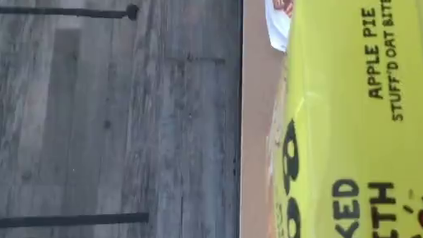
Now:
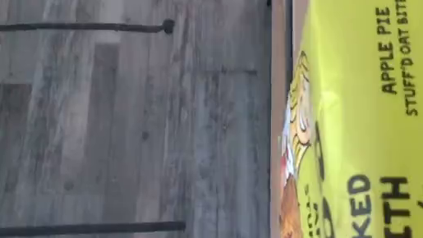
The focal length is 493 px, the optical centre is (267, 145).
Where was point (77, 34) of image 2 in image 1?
[37, 19]
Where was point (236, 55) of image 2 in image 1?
[203, 43]
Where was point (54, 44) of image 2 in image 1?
[13, 30]
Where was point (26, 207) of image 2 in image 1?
out of view
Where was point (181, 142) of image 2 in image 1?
[144, 131]
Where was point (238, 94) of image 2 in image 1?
[205, 83]
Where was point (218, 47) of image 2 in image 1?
[184, 34]
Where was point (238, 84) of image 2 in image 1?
[205, 72]
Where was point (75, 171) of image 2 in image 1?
[33, 161]
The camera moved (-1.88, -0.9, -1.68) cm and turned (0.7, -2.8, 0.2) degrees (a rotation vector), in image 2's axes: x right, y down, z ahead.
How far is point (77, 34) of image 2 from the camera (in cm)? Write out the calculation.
Match in image 1: (37, 19)
Lens distortion: small
Without the rotation = (37, 19) rotated by (-0.7, 2.8, -0.2) degrees = (66, 29)
Disparity in x = 66 - 77 = -11 px
Pixels from centre = 66 - 267 = -201 px
Depth = (focal length * move right - pixels from centre * move ahead) / disparity = (493 * (-1.88) - (-201) * (-1.68)) / (-11) = (-926.84 - 337.68) / (-11) = -1264.52 / (-11) = 115.0 cm
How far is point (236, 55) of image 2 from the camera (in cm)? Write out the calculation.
Match in image 1: (203, 43)
Lens distortion: small
Without the rotation = (203, 43) rotated by (-0.7, 2.8, -0.2) degrees = (227, 50)
Disparity in x = 227 - 236 = -9 px, too small to triangulate
Depth by eye: about 113.5 cm
